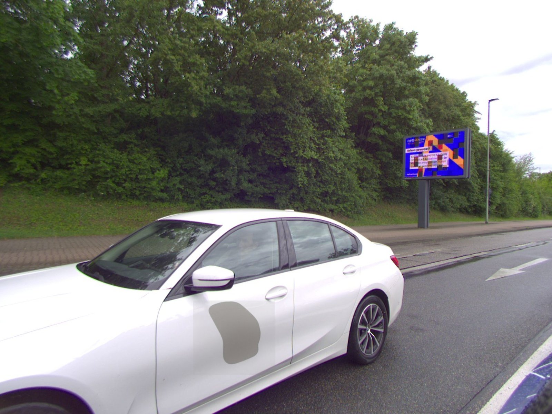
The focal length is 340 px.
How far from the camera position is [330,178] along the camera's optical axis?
73.9 feet

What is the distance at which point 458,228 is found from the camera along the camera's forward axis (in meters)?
21.3

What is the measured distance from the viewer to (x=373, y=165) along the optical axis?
25.6m

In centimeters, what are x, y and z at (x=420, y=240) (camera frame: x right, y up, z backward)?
(614, -138, -1484)

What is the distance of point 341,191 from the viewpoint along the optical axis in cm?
2278

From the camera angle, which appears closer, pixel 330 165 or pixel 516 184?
pixel 330 165

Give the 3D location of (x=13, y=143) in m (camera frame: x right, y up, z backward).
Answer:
(-10.65, 2.48, -13.56)

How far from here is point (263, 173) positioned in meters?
21.0

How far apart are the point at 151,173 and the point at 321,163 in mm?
9365

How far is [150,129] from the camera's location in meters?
17.9

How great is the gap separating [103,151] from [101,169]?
1.19 m

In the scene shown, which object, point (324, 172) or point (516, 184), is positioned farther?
point (516, 184)

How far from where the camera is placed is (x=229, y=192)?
18170mm

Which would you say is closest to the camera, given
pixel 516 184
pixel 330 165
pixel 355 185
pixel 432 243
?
pixel 432 243

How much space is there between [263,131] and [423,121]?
1397 centimetres

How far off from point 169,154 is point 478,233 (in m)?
17.0

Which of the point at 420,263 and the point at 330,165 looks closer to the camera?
the point at 420,263

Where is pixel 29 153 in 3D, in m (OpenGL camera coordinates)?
(-10.10, 2.13, -13.71)

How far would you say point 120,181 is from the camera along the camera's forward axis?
16.0 metres

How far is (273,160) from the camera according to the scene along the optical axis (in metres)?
18.5

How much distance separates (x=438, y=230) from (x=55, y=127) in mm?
20338

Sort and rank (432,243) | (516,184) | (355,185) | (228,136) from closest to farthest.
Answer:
(432,243)
(228,136)
(355,185)
(516,184)

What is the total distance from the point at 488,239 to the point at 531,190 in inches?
1628
